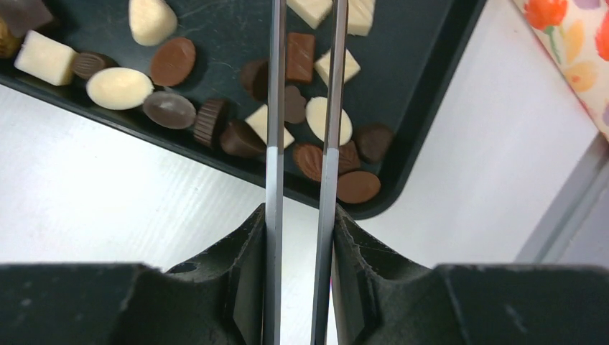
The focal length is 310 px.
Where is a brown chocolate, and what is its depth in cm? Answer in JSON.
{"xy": [301, 41], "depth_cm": 22.1}
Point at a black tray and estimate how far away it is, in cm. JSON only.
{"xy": [408, 52], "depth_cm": 24.6}
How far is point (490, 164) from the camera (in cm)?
26.8
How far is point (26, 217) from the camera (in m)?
0.228
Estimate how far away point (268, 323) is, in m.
0.111
